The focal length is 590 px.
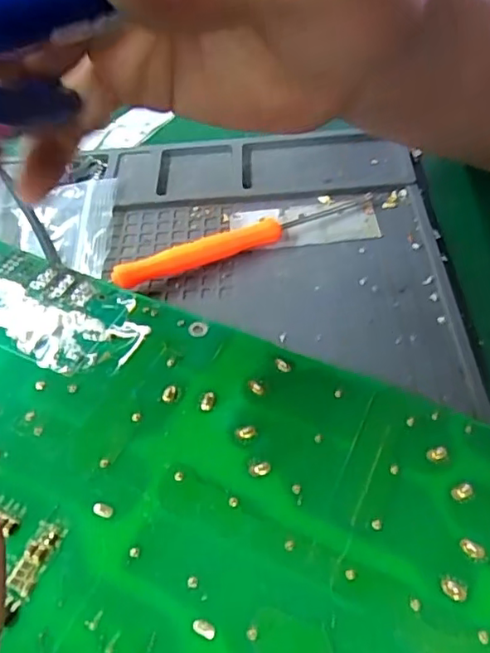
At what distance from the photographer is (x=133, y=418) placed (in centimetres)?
17.3

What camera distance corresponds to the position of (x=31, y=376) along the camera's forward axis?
0.182 metres

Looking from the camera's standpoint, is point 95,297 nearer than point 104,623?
No

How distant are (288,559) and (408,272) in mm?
147

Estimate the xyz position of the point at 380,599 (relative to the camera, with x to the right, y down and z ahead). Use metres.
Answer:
(0.032, 0.065, 0.143)

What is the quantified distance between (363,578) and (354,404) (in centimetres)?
4.9

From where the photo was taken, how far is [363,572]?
14.7 centimetres

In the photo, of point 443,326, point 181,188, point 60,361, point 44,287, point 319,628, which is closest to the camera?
point 319,628

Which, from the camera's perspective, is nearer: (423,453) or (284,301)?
(423,453)

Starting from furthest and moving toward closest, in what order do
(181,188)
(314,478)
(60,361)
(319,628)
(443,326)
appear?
(181,188) > (443,326) > (60,361) > (314,478) > (319,628)

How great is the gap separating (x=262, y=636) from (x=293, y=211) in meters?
0.197

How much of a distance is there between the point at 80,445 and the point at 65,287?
0.063 m

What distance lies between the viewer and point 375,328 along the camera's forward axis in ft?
0.784

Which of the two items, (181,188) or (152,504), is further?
(181,188)

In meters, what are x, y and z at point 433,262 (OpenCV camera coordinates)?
(0.083, -0.028, 0.259)

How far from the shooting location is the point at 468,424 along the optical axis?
0.173 meters

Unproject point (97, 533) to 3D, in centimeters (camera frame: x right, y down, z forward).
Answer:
(-3.7, 5.2, 15.2)

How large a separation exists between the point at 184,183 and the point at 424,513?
0.195 metres

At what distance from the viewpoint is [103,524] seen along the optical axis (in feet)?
0.503

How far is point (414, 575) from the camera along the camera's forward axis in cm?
14.6

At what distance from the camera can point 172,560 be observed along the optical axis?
148 millimetres

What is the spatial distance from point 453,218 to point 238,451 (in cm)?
17.8

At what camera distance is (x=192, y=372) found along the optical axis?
184mm
